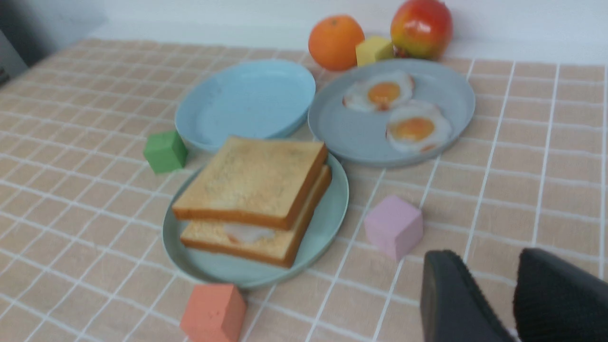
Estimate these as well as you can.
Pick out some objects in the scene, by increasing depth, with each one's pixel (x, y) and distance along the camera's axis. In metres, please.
- red block: [213, 313], 0.327 m
- purple block: [394, 226], 0.351 m
- toast sandwich: [280, 249], 0.377 m
- fried egg: [236, 233], 0.395 m
- toast sandwich: [267, 184], 0.399 m
- pale green plate: [327, 218], 0.412 m
- fried egg: [416, 126], 0.471 m
- gray plate: [353, 136], 0.492 m
- green block: [164, 152], 0.495 m
- red apple: [420, 29], 0.522 m
- fried egg: [386, 91], 0.525 m
- yellow block: [374, 49], 0.553 m
- orange fruit: [333, 42], 0.565 m
- light blue plate: [269, 99], 0.579 m

